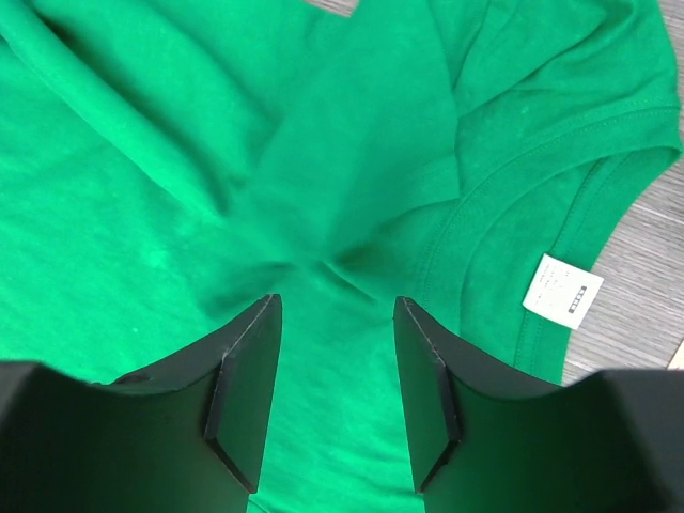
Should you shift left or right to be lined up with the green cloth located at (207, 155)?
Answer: left
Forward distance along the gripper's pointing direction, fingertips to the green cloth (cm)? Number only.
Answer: 11.0
